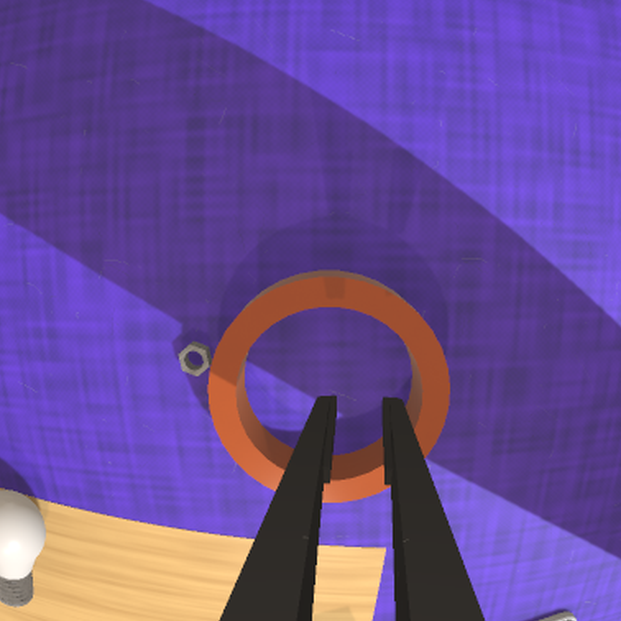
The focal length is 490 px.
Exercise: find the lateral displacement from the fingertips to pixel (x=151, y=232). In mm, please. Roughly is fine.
left 92 millimetres

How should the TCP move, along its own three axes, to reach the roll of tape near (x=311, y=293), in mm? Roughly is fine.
left 19 millimetres, then up 24 millimetres, then forward 39 millimetres

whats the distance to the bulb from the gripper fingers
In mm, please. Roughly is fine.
196 millimetres

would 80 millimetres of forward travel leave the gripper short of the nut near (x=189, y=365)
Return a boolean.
false

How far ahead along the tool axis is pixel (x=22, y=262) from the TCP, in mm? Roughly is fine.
52 millimetres

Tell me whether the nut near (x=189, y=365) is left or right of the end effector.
left

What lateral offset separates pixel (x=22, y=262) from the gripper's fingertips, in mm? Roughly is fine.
left 163 millimetres

